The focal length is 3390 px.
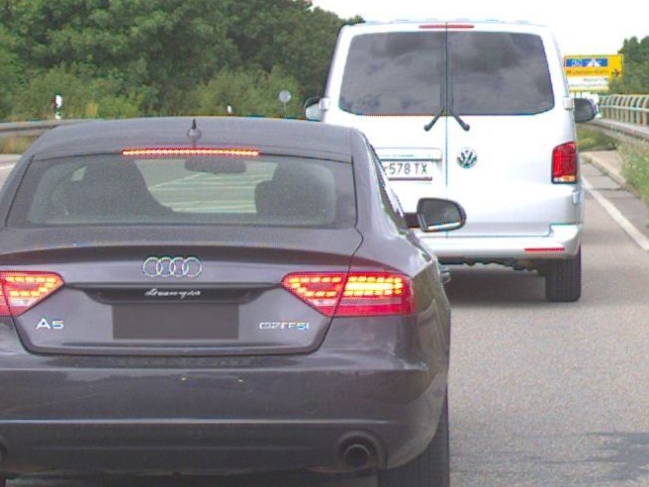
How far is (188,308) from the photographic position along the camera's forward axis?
36.3 feet

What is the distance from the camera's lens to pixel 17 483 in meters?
11.7

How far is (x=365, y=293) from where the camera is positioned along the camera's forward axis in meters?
11.0

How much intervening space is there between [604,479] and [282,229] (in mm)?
2663

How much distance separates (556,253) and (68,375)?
459 inches

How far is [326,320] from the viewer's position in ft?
35.9

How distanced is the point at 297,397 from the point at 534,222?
12.0m

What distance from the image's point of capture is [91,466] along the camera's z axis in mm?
11003

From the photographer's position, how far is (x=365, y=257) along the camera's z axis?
432 inches

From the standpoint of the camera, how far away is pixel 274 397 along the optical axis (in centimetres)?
1085

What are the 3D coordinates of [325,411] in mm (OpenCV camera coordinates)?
(5, 532, 10887)

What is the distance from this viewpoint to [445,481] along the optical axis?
37.8 feet

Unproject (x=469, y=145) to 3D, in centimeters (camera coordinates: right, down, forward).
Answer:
(97, -66, 2268)

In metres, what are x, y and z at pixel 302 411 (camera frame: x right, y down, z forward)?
(-0.07, 0.53, 10.87)

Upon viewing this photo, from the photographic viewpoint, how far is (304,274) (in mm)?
10987
